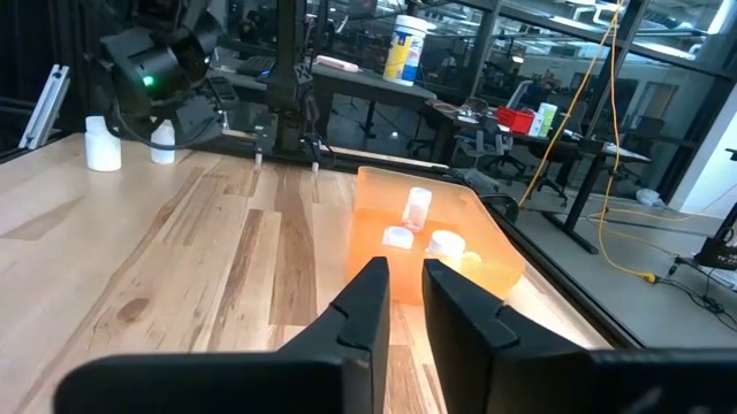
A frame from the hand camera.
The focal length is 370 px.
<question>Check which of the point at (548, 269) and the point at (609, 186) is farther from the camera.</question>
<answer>the point at (609, 186)</answer>
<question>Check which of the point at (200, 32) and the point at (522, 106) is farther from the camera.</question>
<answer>the point at (522, 106)</answer>
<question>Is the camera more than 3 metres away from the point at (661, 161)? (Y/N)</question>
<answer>Y</answer>
